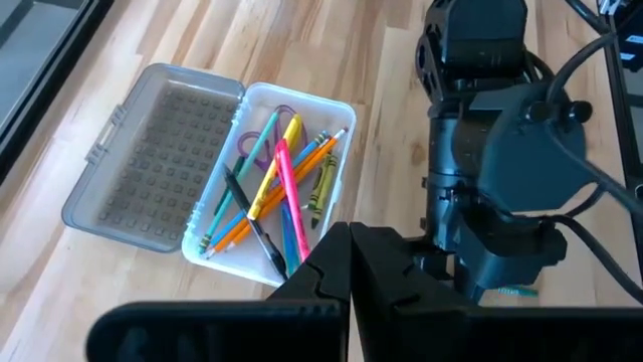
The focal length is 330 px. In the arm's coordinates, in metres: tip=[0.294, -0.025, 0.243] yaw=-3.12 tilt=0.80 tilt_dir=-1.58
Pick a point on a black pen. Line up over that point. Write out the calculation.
Black pen: at (275, 256)
Going straight down, the gripper lands at: (329, 307)
Gap right in the image ≈ -0.056 m
Gap up in the image ≈ 0.048 m
Image right, in the arm's axes = (cos(yaw), sin(yaw)) = (cos(-3.12), sin(-3.12)) = (-1.000, -0.022)
Image up, in the arm's axes = (-sin(yaw), cos(yaw)) = (0.022, -1.000)
Move = gap right * image right + gap up * image up = -0.056 * (-1.000, -0.022) + 0.048 * (0.022, -1.000) = (0.057, -0.047) m
Target = tip + move = (0.294, -0.025) + (0.057, -0.047) = (0.351, -0.072) m
Distance to move = sqrt(0.057^2 + (-0.047)^2) = 0.074 m
Lined up already (within 0.02 m)? 0.074 >= 0.02, so no
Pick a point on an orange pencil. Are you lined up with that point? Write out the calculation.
Orange pencil: at (239, 231)
Going straight down, the gripper lands at: (329, 307)
Gap right in the image ≈ -0.096 m
Gap up in the image ≈ 0.075 m
Image right, in the arm's axes = (cos(yaw), sin(yaw)) = (cos(-3.12), sin(-3.12)) = (-1.000, -0.022)
Image up, in the arm's axes = (-sin(yaw), cos(yaw)) = (0.022, -1.000)
Move = gap right * image right + gap up * image up = -0.096 * (-1.000, -0.022) + 0.075 * (0.022, -1.000) = (0.098, -0.073) m
Target = tip + move = (0.294, -0.025) + (0.098, -0.073) = (0.392, -0.098) m
Distance to move = sqrt(0.098^2 + (-0.073)^2) = 0.122 m
Lined up (within 0.02 m)? 0.122 >= 0.02, so no
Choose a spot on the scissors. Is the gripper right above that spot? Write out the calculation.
Scissors: at (251, 135)
Going straight down, the gripper lands at: (329, 307)
Gap right in the image ≈ -0.093 m
Gap up in the image ≈ 0.193 m
Image right, in the arm's axes = (cos(yaw), sin(yaw)) = (cos(-3.12), sin(-3.12)) = (-1.000, -0.022)
Image up, in the arm's axes = (-sin(yaw), cos(yaw)) = (0.022, -1.000)
Move = gap right * image right + gap up * image up = -0.093 * (-1.000, -0.022) + 0.193 * (0.022, -1.000) = (0.097, -0.191) m
Target = tip + move = (0.294, -0.025) + (0.097, -0.191) = (0.391, -0.216) m
Distance to move = sqrt(0.097^2 + (-0.191)^2) = 0.214 m
Lined up (within 0.02 m)? 0.214 >= 0.02, so no
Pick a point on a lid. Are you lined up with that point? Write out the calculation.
Lid: at (157, 147)
Going straight down, the gripper lands at: (329, 307)
Gap right in the image ≈ -0.210 m
Gap up in the image ≈ 0.183 m
Image right, in the arm's axes = (cos(yaw), sin(yaw)) = (cos(-3.12), sin(-3.12)) = (-1.000, -0.022)
Image up, in the arm's axes = (-sin(yaw), cos(yaw)) = (0.022, -1.000)
Move = gap right * image right + gap up * image up = -0.210 * (-1.000, -0.022) + 0.183 * (0.022, -1.000) = (0.214, -0.178) m
Target = tip + move = (0.294, -0.025) + (0.214, -0.178) = (0.508, -0.203) m
Distance to move = sqrt(0.214^2 + (-0.178)^2) = 0.278 m
Lined up (within 0.02 m)? 0.278 >= 0.02, so no
